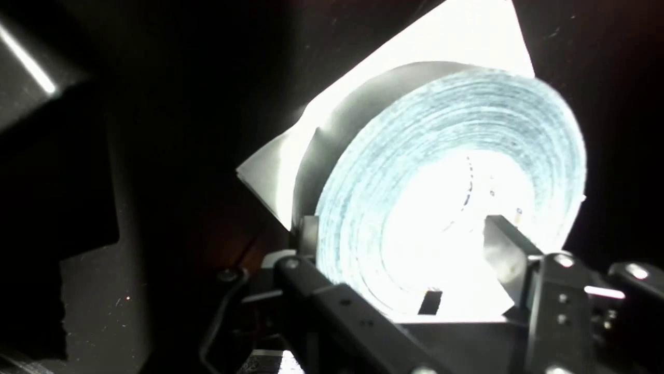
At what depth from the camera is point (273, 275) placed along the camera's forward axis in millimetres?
121

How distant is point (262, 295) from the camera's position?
11.3 cm

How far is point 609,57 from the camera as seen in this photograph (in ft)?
0.824

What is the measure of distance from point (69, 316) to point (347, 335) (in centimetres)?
18.5

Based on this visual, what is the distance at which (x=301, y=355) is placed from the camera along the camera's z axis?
0.111 m

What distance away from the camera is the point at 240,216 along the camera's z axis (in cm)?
20.8

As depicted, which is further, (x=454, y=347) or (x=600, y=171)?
(x=600, y=171)

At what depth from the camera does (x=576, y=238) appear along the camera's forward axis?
0.313 metres

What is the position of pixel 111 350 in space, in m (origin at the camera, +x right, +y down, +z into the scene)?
(-0.125, 0.090, 0.213)

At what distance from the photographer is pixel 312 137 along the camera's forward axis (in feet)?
0.650

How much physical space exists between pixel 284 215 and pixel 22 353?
15.2 centimetres

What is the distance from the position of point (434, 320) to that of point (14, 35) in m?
0.180

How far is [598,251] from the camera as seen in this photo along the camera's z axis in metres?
0.329

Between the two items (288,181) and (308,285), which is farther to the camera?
(288,181)

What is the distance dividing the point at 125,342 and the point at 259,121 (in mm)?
146

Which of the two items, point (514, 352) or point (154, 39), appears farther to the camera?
point (154, 39)

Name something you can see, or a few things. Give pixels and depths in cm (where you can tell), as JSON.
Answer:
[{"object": "tape", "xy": [384, 166]}, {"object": "white sheet", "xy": [467, 31], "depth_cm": 21.1}]

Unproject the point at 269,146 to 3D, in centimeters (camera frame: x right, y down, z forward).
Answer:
(-3.4, -2.2, 19.9)
